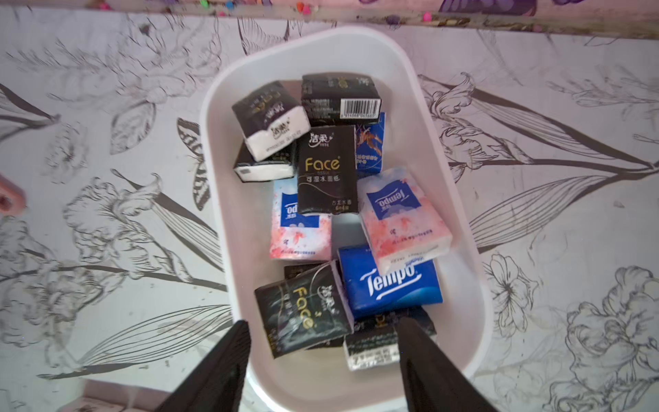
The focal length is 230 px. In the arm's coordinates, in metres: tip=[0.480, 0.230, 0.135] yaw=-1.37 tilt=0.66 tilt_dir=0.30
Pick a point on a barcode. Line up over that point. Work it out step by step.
Barcode: at (358, 106)
Going straight down, the gripper lands at: (331, 298)
Offset right in the image ≈ 0.020 m
Offset up in the image ≈ 0.136 m
Image right, in the arm's axes = (cos(yaw), sin(yaw)) = (cos(-1.37), sin(-1.37)) = (0.199, -0.980)
Image up, in the arm's axes = (-sin(yaw), cos(yaw)) = (0.980, 0.199)
Move = offset right · image right + offset up · image up = 0.020 · (0.199, -0.980) + 0.136 · (0.980, 0.199) = (0.137, 0.007) m
Target = tip + move = (0.480, 0.230) + (0.137, 0.007) = (0.617, 0.237) m
Distance to move = √(0.137² + 0.007²) = 0.137 m
Lined up before moving (within 0.02 m)? 0.137 ≥ 0.02, so no
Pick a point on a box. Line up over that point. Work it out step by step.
Box: at (232, 214)
Going straight down, the gripper lands at: (331, 298)
Offset right in the image ≈ -0.075 m
Offset up in the image ≈ 0.056 m
Image right, in the arm's axes = (cos(yaw), sin(yaw)) = (cos(-1.37), sin(-1.37)) = (0.199, -0.980)
Image up, in the arm's axes = (-sin(yaw), cos(yaw)) = (0.980, 0.199)
Move = offset right · image right + offset up · image up = -0.075 · (0.199, -0.980) + 0.056 · (0.980, 0.199) = (0.040, 0.085) m
Target = tip + move = (0.480, 0.230) + (0.040, 0.085) = (0.520, 0.315) m
Distance to move = √(0.040² + 0.085²) = 0.094 m
Lined up before moving (within 0.02 m)? 0.094 ≥ 0.02, so no
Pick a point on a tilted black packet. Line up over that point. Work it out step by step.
Tilted black packet: at (303, 309)
Going straight down, the gripper lands at: (331, 298)
Offset right in the image ≈ -0.021 m
Offset up in the image ≈ -0.008 m
Image right, in the arm's axes = (cos(yaw), sin(yaw)) = (cos(-1.37), sin(-1.37)) = (0.199, -0.980)
Image up, in the arm's axes = (-sin(yaw), cos(yaw)) = (0.980, 0.199)
Move = offset right · image right + offset up · image up = -0.021 · (0.199, -0.980) + (-0.008) · (0.980, 0.199) = (-0.012, 0.019) m
Target = tip + move = (0.480, 0.230) + (-0.012, 0.019) = (0.468, 0.249) m
Distance to move = √((-0.012)² + 0.019²) = 0.022 m
Lined up before moving (within 0.02 m)? 0.022 ≥ 0.02, so no
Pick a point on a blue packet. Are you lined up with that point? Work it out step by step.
Blue packet: at (389, 285)
Going straight down, the gripper lands at: (331, 298)
Offset right in the image ≈ 0.044 m
Offset up in the image ≈ 0.007 m
Image right, in the arm's axes = (cos(yaw), sin(yaw)) = (cos(-1.37), sin(-1.37)) = (0.199, -0.980)
Image up, in the arm's axes = (-sin(yaw), cos(yaw)) = (0.980, 0.199)
Move = offset right · image right + offset up · image up = 0.044 · (0.199, -0.980) + 0.007 · (0.980, 0.199) = (0.016, -0.042) m
Target = tip + move = (0.480, 0.230) + (0.016, -0.042) = (0.496, 0.188) m
Distance to move = √(0.016² + (-0.042)²) = 0.045 m
Lined up (within 0.02 m)? 0.045 ≥ 0.02, so no
